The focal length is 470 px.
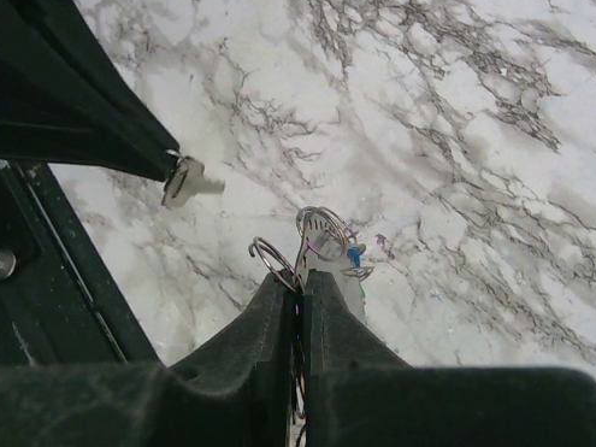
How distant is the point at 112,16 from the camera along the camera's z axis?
0.528 m

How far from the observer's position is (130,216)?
447mm

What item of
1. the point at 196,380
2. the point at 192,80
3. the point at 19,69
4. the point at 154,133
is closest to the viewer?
the point at 196,380

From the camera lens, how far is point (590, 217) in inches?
14.58

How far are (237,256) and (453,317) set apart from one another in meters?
0.187

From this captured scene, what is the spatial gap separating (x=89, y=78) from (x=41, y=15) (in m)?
0.026

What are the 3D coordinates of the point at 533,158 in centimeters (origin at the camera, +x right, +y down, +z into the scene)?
(20.3, -5.6, 39.3)

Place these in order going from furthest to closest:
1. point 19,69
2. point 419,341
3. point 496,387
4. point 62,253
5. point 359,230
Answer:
point 62,253
point 359,230
point 419,341
point 19,69
point 496,387

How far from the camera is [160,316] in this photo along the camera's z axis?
413mm

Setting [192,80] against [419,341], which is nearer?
[419,341]

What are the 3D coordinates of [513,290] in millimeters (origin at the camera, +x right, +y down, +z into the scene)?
(171, 54, 364)

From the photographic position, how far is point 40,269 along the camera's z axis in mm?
447

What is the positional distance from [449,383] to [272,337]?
0.063 metres

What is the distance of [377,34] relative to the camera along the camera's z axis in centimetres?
45.9

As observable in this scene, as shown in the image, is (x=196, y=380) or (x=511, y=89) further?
(x=511, y=89)

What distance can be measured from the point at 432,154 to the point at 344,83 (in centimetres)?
11.1

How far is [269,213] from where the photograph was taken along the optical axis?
1.386 ft

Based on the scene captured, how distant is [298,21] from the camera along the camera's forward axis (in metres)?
0.481

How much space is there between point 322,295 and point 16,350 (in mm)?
411

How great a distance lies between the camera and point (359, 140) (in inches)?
16.84

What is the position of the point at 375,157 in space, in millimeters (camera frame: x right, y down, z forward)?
(69, -59, 420)

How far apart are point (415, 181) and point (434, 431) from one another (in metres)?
0.391

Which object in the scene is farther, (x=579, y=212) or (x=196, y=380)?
(x=579, y=212)
